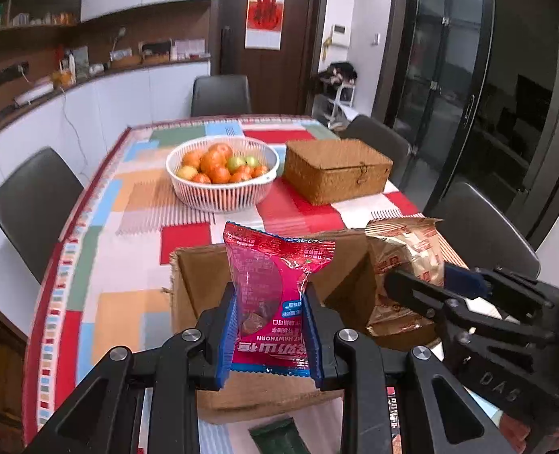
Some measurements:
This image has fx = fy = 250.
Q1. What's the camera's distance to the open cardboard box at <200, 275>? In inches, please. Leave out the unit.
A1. 9.2

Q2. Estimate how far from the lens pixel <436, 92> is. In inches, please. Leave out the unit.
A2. 46.3

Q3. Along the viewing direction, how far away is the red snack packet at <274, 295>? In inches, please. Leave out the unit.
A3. 4.1

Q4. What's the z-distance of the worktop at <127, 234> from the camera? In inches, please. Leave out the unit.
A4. 16.0

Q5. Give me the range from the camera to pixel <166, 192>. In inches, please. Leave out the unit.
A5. 20.5

